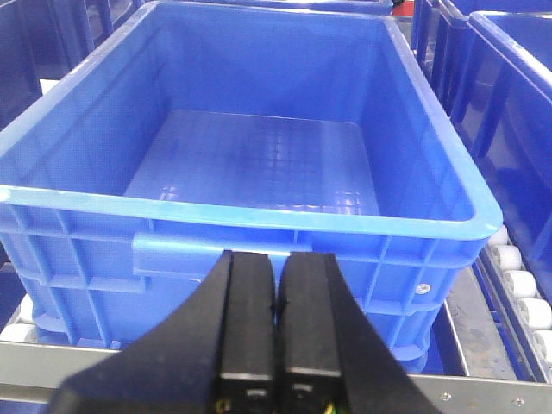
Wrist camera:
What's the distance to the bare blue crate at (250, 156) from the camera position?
Around 57.6cm.
